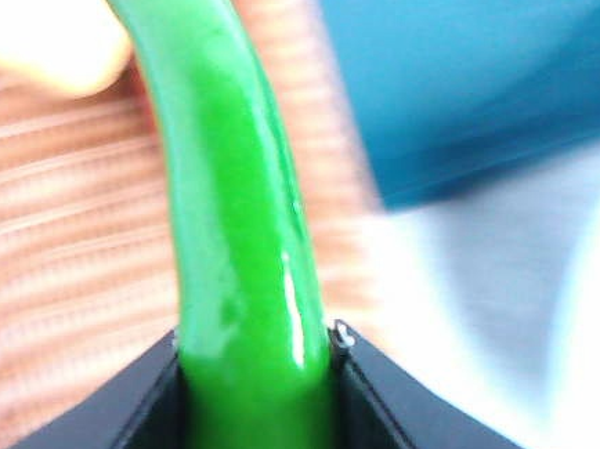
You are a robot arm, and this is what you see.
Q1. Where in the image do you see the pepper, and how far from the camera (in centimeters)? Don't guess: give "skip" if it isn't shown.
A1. (x=230, y=256), 10 centimeters

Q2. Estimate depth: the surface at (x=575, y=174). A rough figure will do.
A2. approximately 35 centimeters

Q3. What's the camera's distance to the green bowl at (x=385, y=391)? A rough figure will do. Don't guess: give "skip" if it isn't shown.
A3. skip

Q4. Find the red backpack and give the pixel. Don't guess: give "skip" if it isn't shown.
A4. skip

